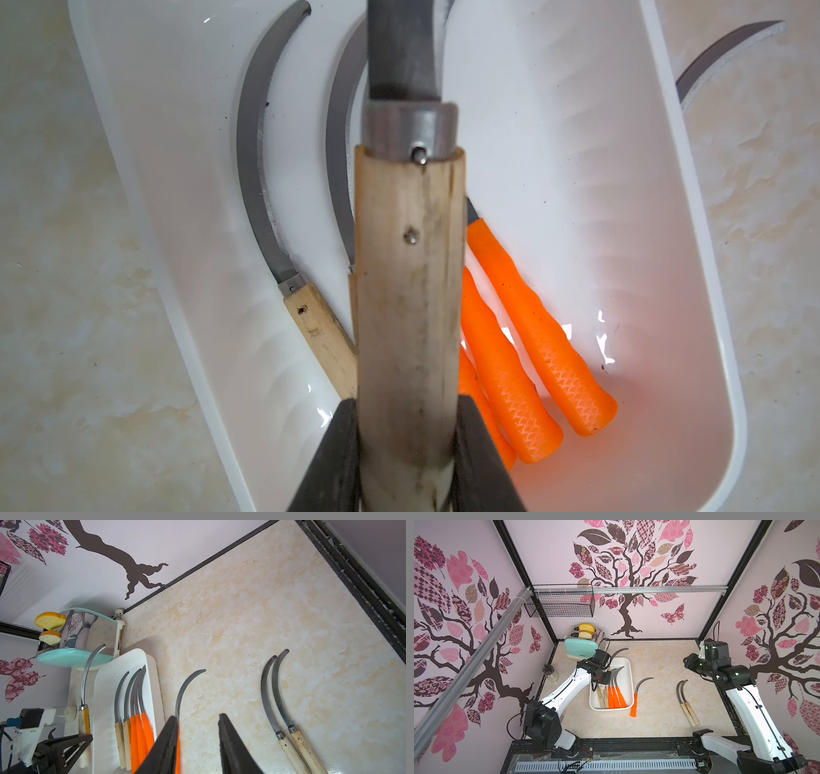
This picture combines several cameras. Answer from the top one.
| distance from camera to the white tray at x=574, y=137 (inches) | 8.3 |
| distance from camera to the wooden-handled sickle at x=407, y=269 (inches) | 2.3 |
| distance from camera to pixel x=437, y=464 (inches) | 2.8 |
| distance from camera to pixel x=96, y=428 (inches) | 9.1 |
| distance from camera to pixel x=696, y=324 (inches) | 7.7 |
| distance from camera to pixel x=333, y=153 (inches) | 8.1 |
